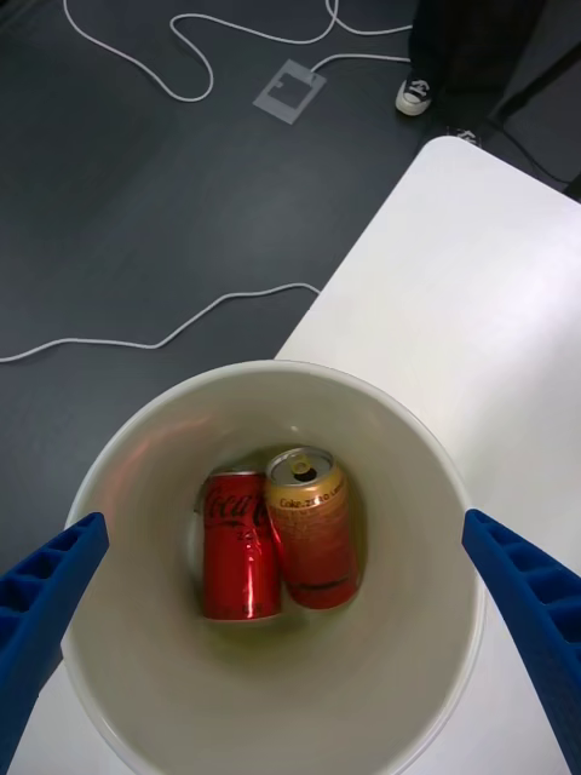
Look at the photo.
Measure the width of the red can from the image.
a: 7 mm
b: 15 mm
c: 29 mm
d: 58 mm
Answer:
d: 58 mm
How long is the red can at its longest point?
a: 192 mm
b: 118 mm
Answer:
b: 118 mm
